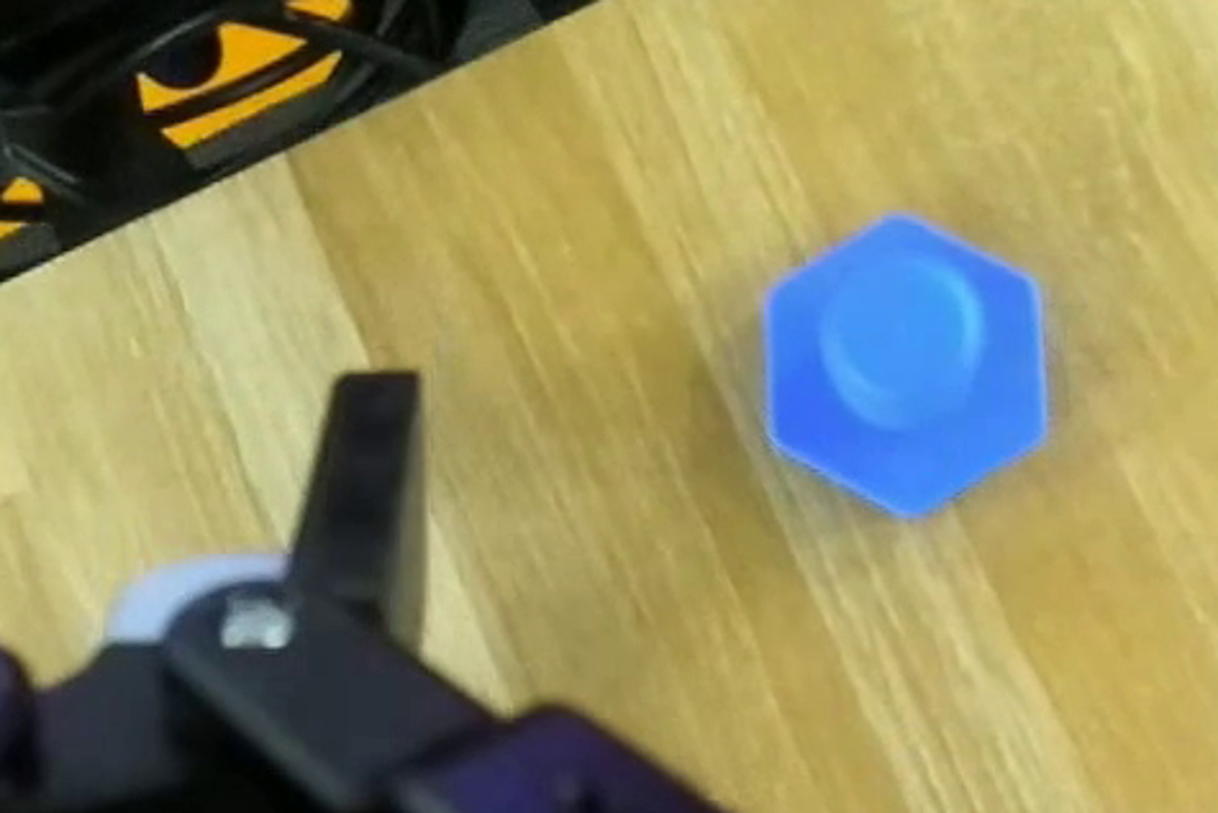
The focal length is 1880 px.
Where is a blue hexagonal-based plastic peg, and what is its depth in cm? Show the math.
Pixel: (909, 368)
Edges: (778, 444), (1034, 286)
Apparent size = √((1034 - 778)² + (444 - 286)²) = 301 px
True size ≈ 4.8 cm
Distance from the camera = focal length · true size / apparent size = 1880 · 4.8 / 301 = 30.0 cm
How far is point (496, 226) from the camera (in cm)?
33.6
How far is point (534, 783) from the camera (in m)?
0.093
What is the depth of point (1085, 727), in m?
0.306
